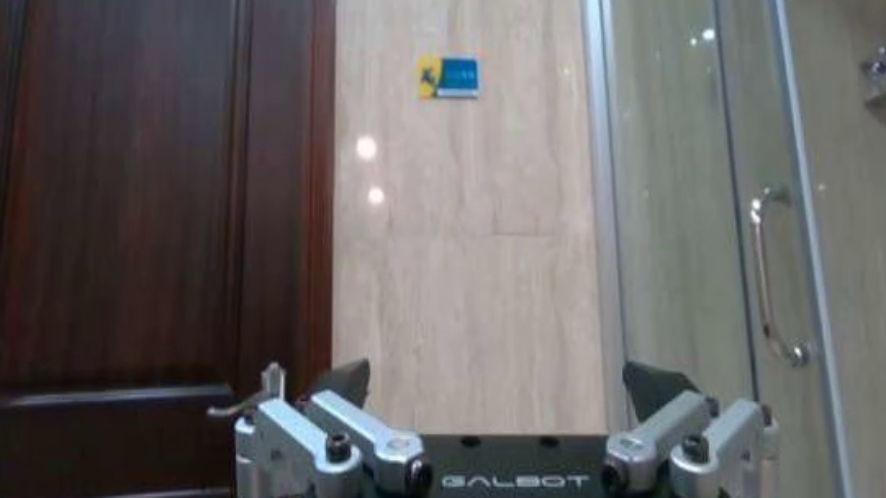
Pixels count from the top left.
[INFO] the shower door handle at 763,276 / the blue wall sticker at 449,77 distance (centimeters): 63
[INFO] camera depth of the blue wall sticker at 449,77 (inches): 41
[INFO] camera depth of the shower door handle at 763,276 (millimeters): 617
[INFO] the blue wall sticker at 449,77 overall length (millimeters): 115
